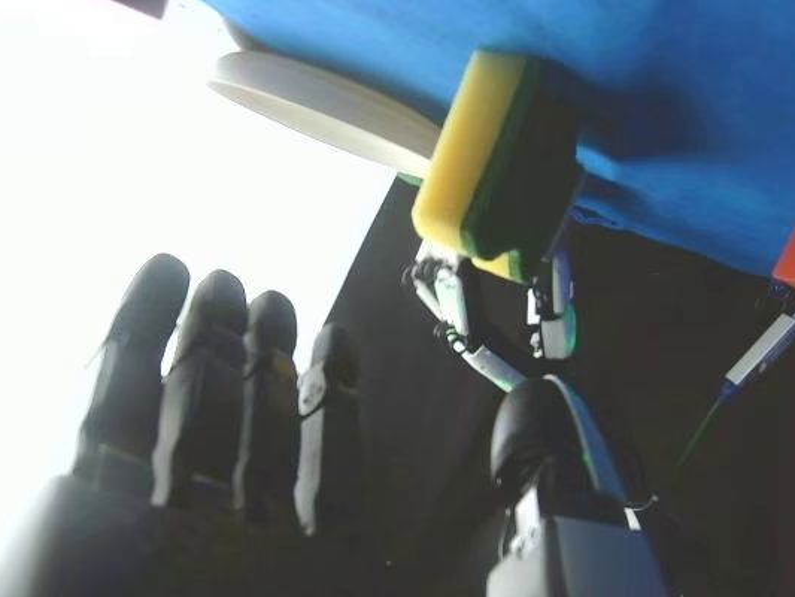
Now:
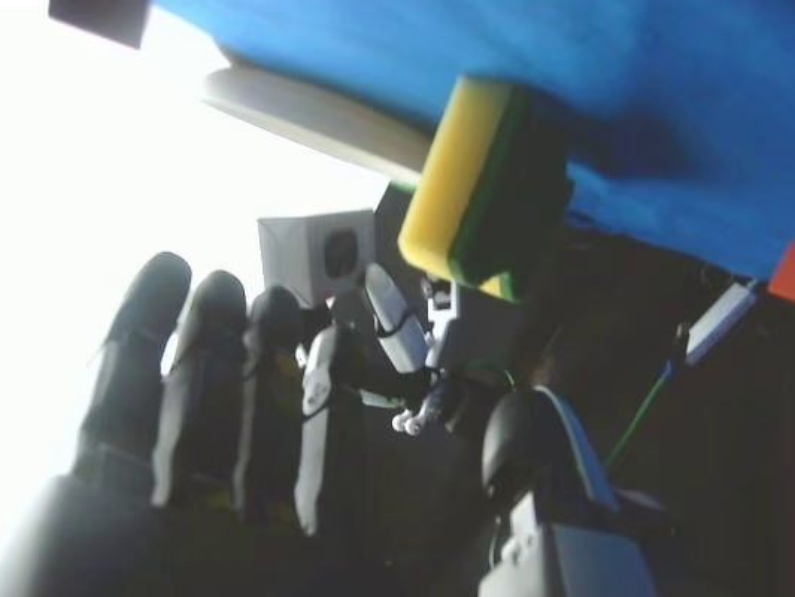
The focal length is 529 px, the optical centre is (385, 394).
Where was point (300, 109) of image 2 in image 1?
[313, 91]
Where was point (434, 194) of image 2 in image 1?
[449, 165]
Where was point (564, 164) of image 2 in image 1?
[574, 145]
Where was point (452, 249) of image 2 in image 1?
[465, 221]
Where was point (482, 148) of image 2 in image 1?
[496, 121]
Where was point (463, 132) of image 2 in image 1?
[477, 105]
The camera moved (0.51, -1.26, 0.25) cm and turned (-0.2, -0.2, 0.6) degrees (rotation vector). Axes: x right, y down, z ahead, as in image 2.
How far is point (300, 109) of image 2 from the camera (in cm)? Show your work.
In image 1: (313, 91)
Lens distortion: too large to triangulate
Depth by eye ≈ 27.2 cm
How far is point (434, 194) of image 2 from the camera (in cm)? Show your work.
In image 1: (449, 165)
Lens distortion: small
Without the rotation = (449, 165) rotated by (0.2, 0.2, -0.6) degrees = (449, 162)
Shift in y = 162 - 194 = -32 px
Pixels from centre = 162 - 394 = -232 px
Depth = (focal length × move down - pixels from centre × move ahead) / shift = (529 × (-1.26) - (-232) × 0.25) / (-32) = (-666.54 - (-58)) / (-32) = -608.54 / (-32) = 19.0 cm
